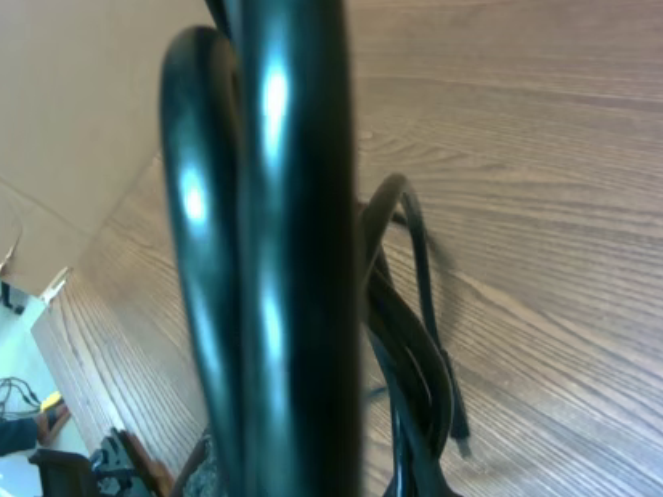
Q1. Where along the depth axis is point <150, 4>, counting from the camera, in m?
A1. 0.886 meters from the camera.

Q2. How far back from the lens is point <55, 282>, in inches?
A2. It's about 36.4 inches away.

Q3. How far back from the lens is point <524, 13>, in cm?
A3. Roughly 62.8 centimeters from the viewpoint.

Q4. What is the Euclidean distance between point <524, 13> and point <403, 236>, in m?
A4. ~0.308 meters

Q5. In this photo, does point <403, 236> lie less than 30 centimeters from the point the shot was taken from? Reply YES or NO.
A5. NO

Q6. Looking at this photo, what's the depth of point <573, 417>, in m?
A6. Close to 0.397 meters.

